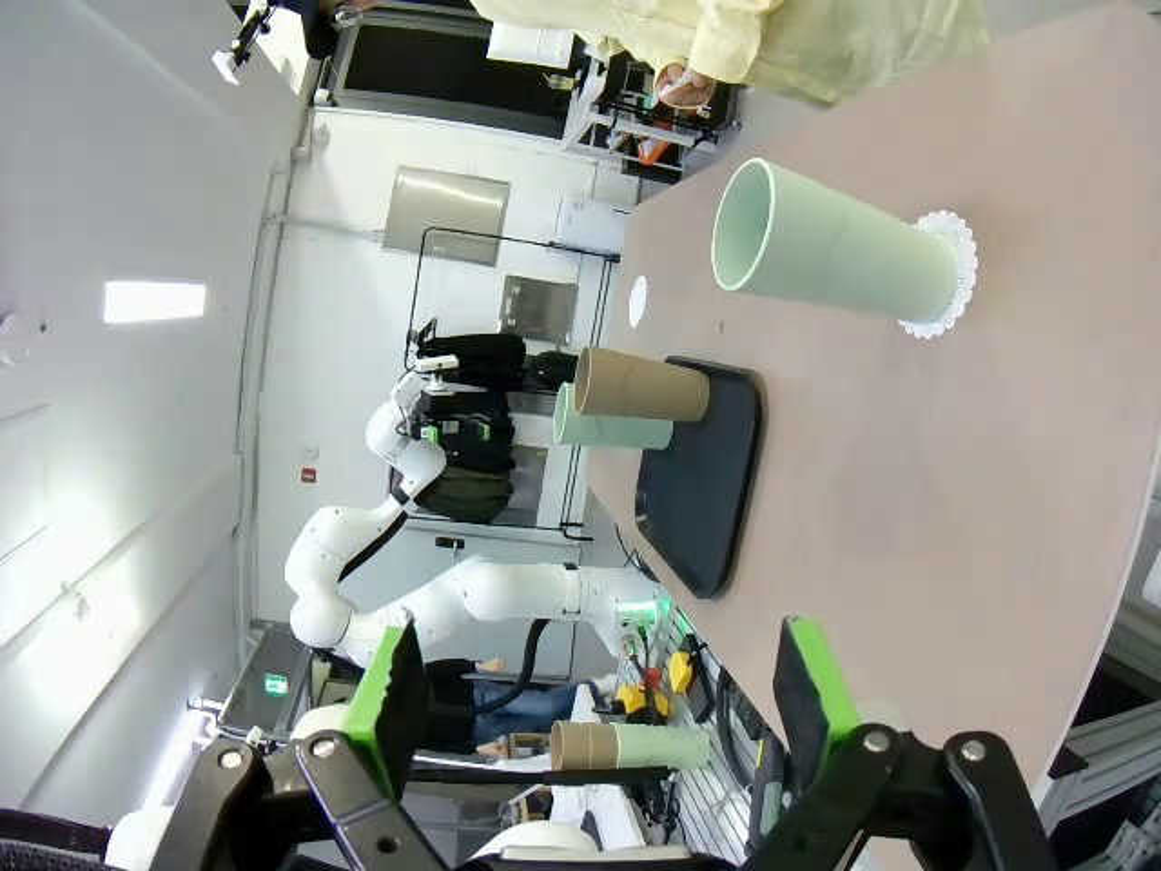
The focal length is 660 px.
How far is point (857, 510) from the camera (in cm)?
49.3
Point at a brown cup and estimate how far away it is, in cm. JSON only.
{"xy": [619, 385], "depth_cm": 76.9}
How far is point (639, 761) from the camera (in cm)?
93.7
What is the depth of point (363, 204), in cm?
415.3
